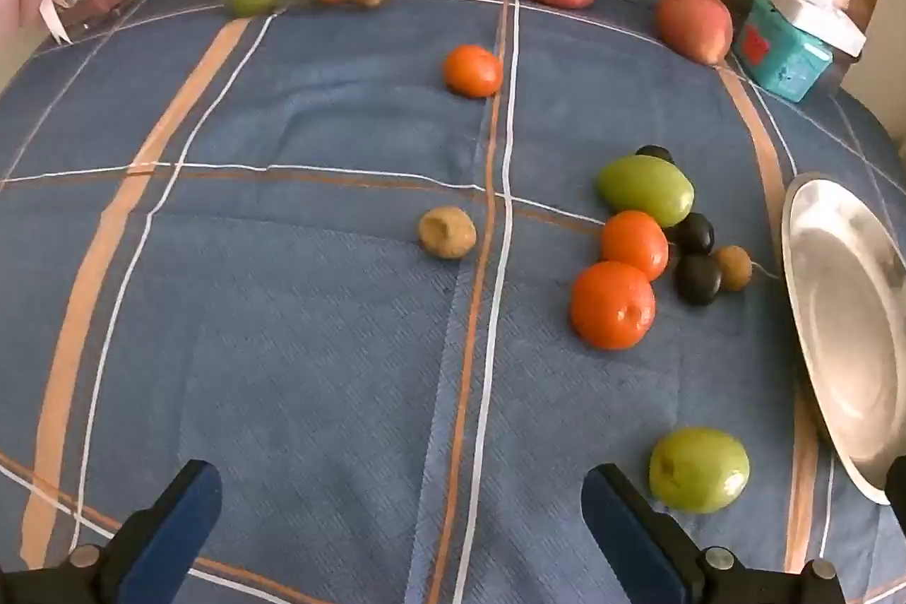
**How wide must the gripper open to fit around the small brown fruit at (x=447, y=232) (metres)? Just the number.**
0.027

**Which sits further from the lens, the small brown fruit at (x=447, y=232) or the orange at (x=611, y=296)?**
small brown fruit

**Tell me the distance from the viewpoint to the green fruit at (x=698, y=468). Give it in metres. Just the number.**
0.142

